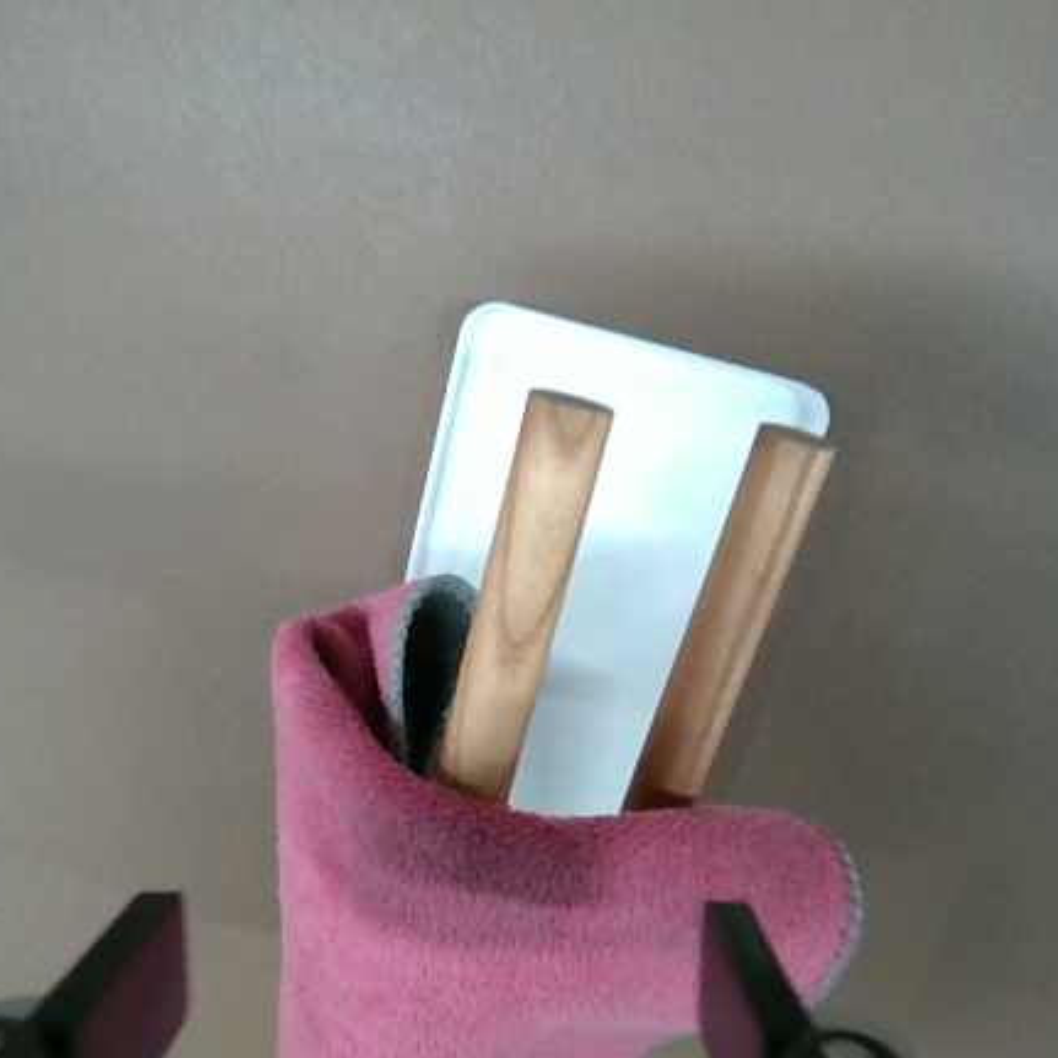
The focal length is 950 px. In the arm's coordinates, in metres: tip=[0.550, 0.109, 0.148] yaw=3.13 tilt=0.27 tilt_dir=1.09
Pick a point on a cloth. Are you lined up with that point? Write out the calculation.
Cloth: pixel (487, 958)
Where the gripper would land: (447, 944)
Error right in the image ≈ 0.007 m
Error up in the image ≈ -0.003 m
Image right, in the arm's axes = (cos(yaw), sin(yaw)) = (cos(3.13), sin(3.13)) = (-1.000, 0.012)
Image up, in the arm's axes = (-sin(yaw), cos(yaw)) = (-0.012, -1.000)
Move = error right · image right + error up · image up = 0.007 · (-1.000, 0.012) + (-0.003) · (-0.012, -1.000) = (-0.007, 0.003) m
Target = tip + move = (0.550, 0.109) + (-0.007, 0.003) = (0.543, 0.112) m
Length of the move = √((-0.007)² + 0.003²) = 0.008 m
Lined up (within 0.02 m)? 0.008 < 0.02, so yes
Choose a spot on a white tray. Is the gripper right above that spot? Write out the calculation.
White tray: pixel (688, 411)
Where the gripper would land: (447, 944)
Error right in the image ≈ 0.047 m
Error up in the image ≈ 0.075 m
Image right, in the arm's axes = (cos(yaw), sin(yaw)) = (cos(3.13), sin(3.13)) = (-1.000, 0.012)
Image up, in the arm's axes = (-sin(yaw), cos(yaw)) = (-0.012, -1.000)
Move = error right · image right + error up · image up = 0.047 · (-1.000, 0.012) + 0.075 · (-0.012, -1.000) = (-0.048, -0.074) m
Target = tip + move = (0.550, 0.109) + (-0.048, -0.074) = (0.502, 0.035) m
Length of the move = √((-0.048)² + (-0.074)²) = 0.088 m
Lined up (within 0.02 m)? 0.088 ≥ 0.02, so no
